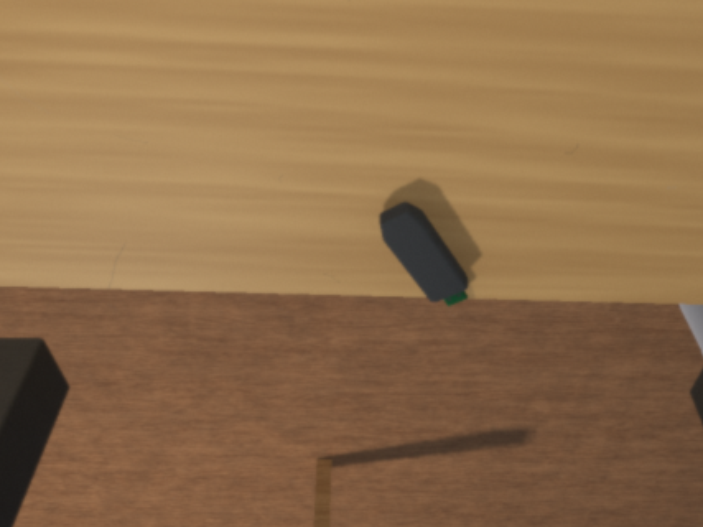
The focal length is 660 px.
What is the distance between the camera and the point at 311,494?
5.852 ft

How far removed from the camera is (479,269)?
0.227 meters

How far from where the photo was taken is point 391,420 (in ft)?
5.057

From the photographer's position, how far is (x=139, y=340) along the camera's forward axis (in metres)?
1.343

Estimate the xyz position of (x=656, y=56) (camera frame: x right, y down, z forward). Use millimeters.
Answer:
(81, -55, 174)

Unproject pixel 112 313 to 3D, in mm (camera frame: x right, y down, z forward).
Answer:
(-463, 98, 1290)

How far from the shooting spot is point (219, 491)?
1770 mm

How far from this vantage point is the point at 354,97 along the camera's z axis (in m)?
0.183

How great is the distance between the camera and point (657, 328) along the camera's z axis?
51.86 inches

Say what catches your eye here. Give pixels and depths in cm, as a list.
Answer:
- plug (423, 254): 21.2 cm

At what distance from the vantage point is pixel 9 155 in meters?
0.197
